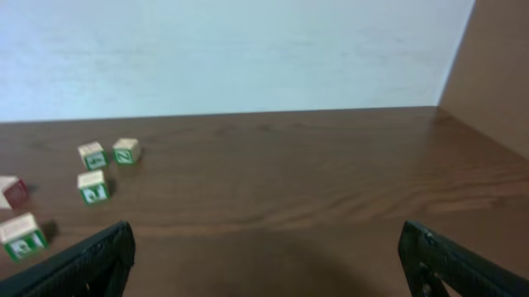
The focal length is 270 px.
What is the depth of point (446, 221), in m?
0.34
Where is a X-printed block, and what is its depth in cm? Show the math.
Position in the image: (91, 182)
Opposite edges: (88, 172), (96, 202)
Size in the image = sqrt((96 - 88)^2 + (202 - 172)^2) = 31 px
Actual size: about 4.2 cm
Distance from the camera = focal length * actual size / size in the image = 270 * 4.2 / 31 = 36.6 cm
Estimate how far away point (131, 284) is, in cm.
26.2
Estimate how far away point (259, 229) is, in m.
0.33
